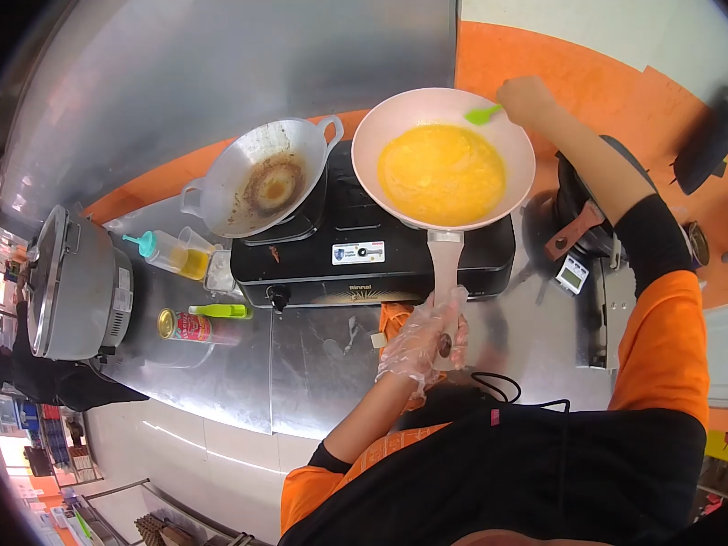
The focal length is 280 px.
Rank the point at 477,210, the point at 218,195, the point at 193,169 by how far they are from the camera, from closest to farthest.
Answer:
the point at 477,210, the point at 218,195, the point at 193,169

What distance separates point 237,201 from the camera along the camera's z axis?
0.55m

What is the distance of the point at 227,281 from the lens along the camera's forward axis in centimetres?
63.9

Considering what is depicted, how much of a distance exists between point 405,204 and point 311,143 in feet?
0.77

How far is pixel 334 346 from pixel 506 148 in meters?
0.53

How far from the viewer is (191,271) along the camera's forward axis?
0.71m

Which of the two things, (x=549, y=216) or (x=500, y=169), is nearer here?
(x=500, y=169)

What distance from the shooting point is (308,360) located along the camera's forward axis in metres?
0.59

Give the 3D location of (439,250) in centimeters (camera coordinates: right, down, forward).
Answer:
(10.4, -3.2, 38.0)

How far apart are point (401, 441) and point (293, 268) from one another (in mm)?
373

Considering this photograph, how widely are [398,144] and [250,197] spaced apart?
1.085ft

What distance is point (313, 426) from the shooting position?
54.2cm

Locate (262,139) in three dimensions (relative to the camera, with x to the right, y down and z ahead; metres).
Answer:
(-0.232, -0.299, 0.554)

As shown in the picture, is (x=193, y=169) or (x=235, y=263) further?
(x=193, y=169)

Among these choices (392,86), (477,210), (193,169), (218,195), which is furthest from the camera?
(193,169)

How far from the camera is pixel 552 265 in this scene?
0.56 meters

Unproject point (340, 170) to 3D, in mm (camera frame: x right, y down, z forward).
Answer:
(-53, -219, 577)

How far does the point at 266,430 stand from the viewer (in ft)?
1.88

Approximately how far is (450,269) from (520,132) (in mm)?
290

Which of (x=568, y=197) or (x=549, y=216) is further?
(x=549, y=216)

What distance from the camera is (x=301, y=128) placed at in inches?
20.41

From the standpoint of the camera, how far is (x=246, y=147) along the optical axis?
0.55m

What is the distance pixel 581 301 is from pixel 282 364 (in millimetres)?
750
